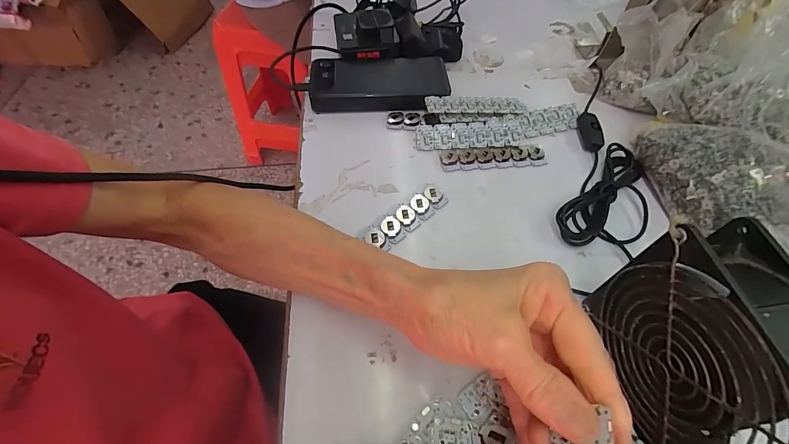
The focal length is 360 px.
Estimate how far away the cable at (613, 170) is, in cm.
35.4
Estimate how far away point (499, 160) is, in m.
0.356
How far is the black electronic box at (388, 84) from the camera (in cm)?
40.9
